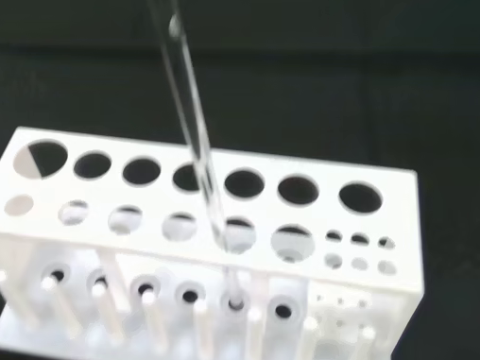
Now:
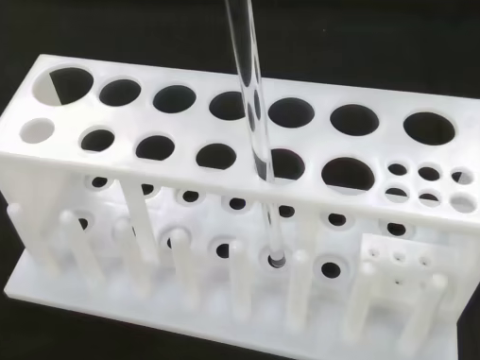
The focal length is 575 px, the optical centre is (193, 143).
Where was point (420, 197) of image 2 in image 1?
[352, 261]
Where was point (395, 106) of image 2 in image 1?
[332, 177]
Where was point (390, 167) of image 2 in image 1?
[328, 235]
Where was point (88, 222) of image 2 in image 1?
[64, 274]
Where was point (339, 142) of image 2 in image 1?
[285, 211]
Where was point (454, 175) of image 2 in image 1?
[380, 241]
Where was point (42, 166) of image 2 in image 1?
[26, 239]
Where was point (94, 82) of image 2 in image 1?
[69, 156]
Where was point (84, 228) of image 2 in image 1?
[60, 280]
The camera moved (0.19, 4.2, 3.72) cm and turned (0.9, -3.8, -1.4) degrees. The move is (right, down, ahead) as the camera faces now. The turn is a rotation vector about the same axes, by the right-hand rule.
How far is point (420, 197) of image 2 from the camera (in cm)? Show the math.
Match in image 1: (352, 261)
Lens distortion: small
With the camera's turn undone = (352, 261) rotated by (-0.9, 3.8, 1.4) degrees = (391, 277)
Disparity in y = 277 - 197 = 80 px
Pixels from centre = 277 - 143 = 134 px
Depth = (focal length * move down - pixels from centre * move ahead) / disparity = (575 * 4.2 - 134 * 3.72) / 80 = (2415 - 498.48) / 80 = 1916.52 / 80 = 24.0 cm
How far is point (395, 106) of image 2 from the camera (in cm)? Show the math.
Match in image 1: (332, 177)
Lens distortion: small
With the camera's turn undone = (332, 177) rotated by (-0.9, 3.8, 1.4) degrees = (372, 191)
Disparity in y = 191 - 106 = 85 px
Pixels from centre = 191 - 143 = 48 px
Depth = (focal length * move down - pixels from centre * move ahead) / disparity = (575 * 4.2 - 48 * 3.72) / 85 = (2415 - 178.56) / 85 = 2236.44 / 85 = 26.3 cm
